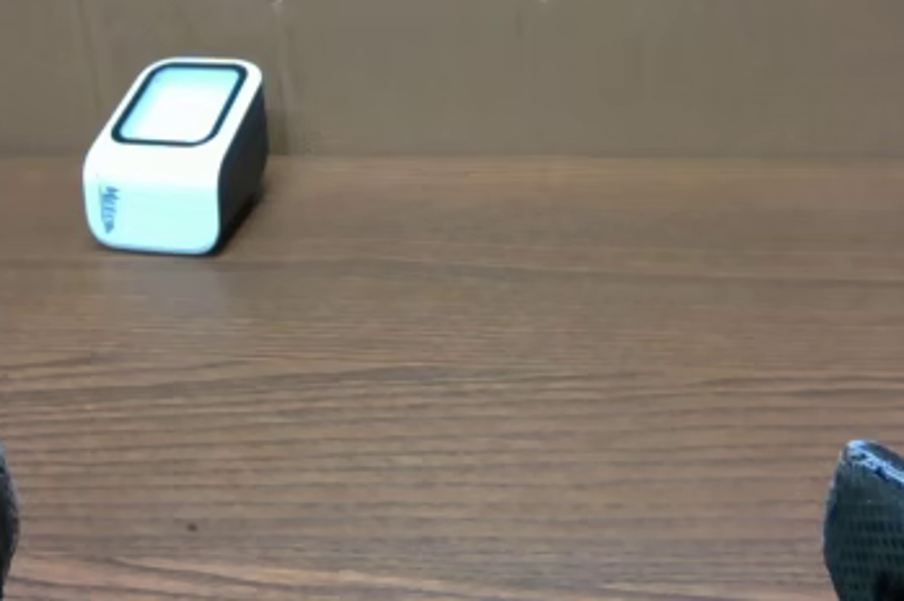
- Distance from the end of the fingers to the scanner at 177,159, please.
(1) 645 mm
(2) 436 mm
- 2
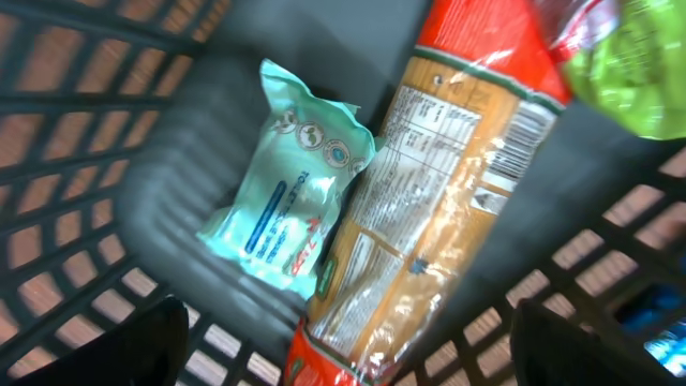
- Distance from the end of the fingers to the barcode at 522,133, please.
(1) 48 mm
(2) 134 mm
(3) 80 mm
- 2
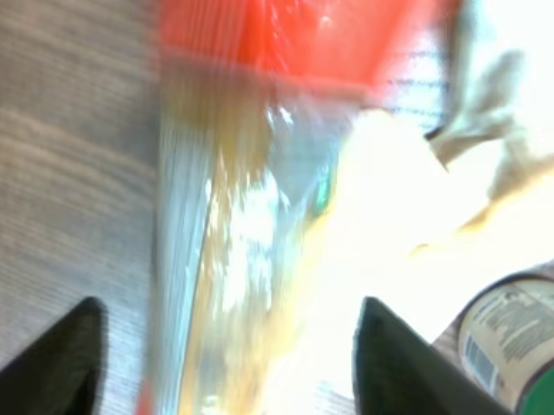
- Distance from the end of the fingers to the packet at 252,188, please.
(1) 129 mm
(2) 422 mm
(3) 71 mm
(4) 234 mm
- 1
